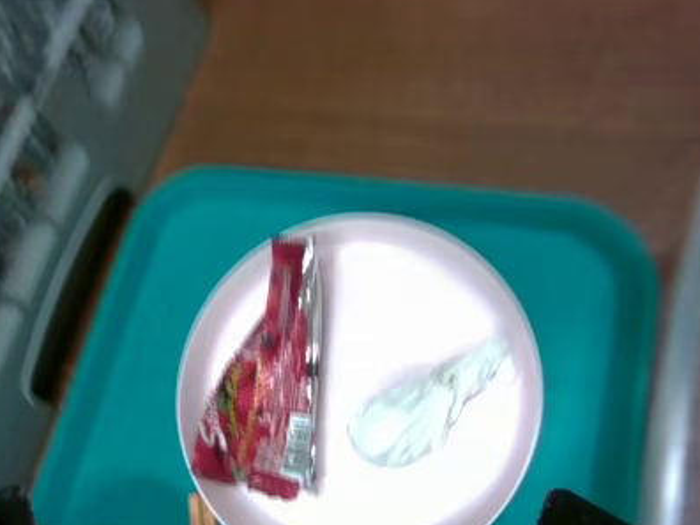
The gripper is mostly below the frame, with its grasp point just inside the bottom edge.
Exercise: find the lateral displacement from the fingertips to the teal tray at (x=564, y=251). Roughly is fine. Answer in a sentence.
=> Measured sideways from the fingers, the position of the teal tray is 0.15 m right.
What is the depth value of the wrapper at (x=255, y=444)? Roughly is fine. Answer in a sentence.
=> Looking through the camera, the wrapper at (x=255, y=444) is about 0.30 m away.
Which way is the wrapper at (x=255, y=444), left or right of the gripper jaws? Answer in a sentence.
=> The wrapper at (x=255, y=444) lies to the gripper's left.
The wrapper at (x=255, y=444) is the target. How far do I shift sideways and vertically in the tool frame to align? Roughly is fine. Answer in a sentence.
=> Aligning the claw with the wrapper at (x=255, y=444) in the gripper's frame takes 0.02 m left and 0.12 m down.
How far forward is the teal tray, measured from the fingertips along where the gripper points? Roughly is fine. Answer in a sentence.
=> The along-axis distance from the fingertips to the teal tray works out to 0.21 m.
